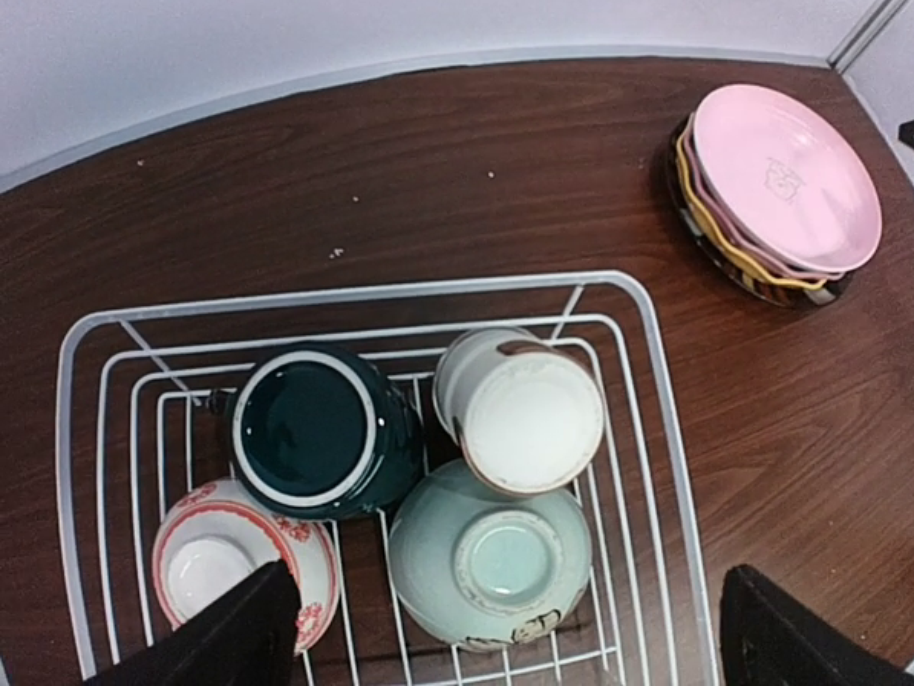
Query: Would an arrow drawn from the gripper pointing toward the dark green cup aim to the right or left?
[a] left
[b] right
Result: [a]
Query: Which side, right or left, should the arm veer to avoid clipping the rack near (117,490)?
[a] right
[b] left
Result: [a]
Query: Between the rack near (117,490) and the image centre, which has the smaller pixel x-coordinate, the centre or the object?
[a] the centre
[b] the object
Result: [b]
